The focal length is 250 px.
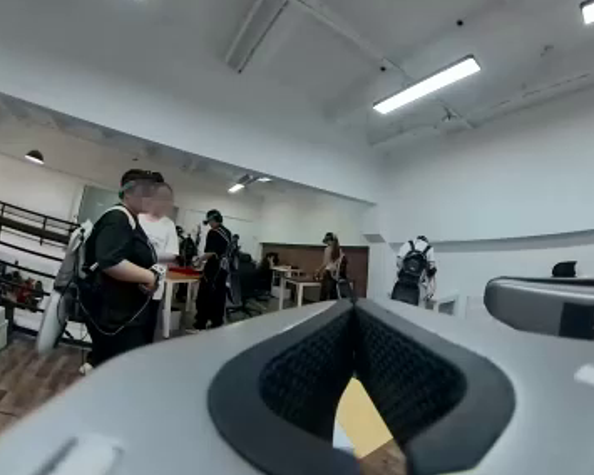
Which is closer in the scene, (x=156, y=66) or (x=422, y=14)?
(x=422, y=14)

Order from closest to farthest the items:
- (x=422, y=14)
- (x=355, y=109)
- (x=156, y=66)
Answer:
(x=422, y=14)
(x=156, y=66)
(x=355, y=109)

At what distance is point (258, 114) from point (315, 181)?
1.264 meters

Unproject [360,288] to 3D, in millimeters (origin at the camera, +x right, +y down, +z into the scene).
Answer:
(1202, 1024, 4883)

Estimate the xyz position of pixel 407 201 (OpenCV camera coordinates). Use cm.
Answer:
(183.4, -56.2, 392.1)

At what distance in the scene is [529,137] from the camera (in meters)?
2.204

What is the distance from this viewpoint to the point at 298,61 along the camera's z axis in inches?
112.19

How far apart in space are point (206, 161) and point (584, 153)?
15.246 ft

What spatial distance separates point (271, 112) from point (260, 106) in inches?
7.52

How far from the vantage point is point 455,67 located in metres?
1.630

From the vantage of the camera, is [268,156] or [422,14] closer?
[422,14]

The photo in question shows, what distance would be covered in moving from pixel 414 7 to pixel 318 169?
253.3cm

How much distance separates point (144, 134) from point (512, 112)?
15.484 ft

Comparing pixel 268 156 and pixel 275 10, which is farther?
pixel 268 156

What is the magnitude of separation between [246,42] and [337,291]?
13.615ft

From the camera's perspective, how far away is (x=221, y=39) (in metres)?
2.665

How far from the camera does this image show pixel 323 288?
15.226 ft

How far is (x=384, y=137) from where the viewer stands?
4004 mm

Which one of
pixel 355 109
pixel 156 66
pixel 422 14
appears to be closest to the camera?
pixel 422 14

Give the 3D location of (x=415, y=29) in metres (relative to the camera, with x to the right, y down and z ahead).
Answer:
(1.187, -2.198, 1.885)

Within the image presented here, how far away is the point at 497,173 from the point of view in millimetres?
2620

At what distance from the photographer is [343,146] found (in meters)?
3.983

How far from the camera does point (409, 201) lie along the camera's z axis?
3.886 metres
